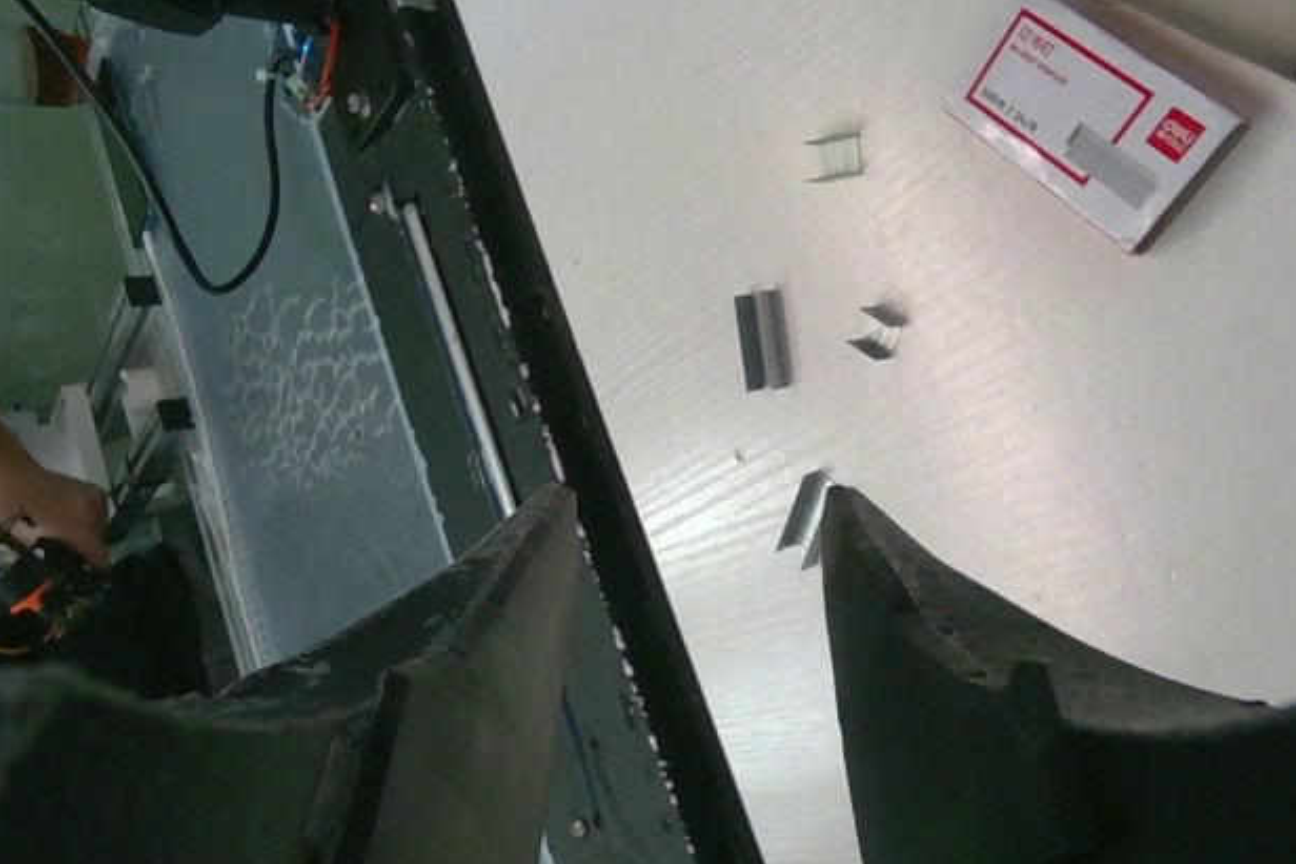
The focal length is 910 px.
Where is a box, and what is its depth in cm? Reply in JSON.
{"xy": [1082, 110], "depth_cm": 22.7}
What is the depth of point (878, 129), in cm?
28.3
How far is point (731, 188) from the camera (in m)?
0.330
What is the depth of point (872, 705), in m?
0.104
